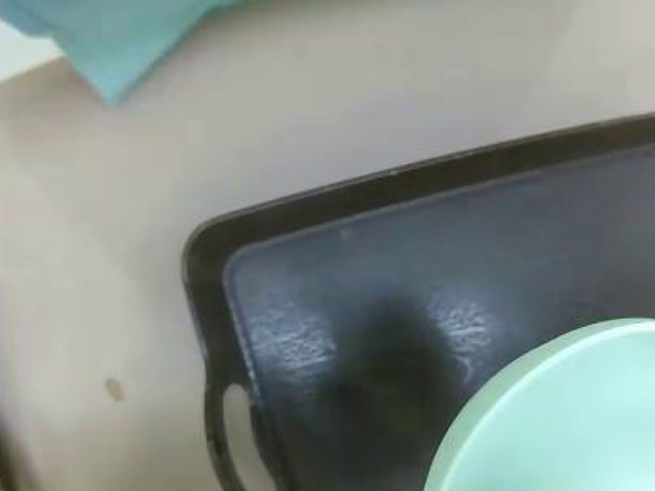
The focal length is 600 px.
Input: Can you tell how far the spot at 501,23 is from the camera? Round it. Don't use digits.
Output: forty-one centimetres
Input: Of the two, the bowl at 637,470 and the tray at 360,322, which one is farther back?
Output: the tray
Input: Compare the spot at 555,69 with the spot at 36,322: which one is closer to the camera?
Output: the spot at 36,322
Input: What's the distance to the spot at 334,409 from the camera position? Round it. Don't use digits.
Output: thirty-seven centimetres
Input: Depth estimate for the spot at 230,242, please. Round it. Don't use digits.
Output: thirty-seven centimetres
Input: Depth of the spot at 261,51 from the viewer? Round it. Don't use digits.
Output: thirty-nine centimetres
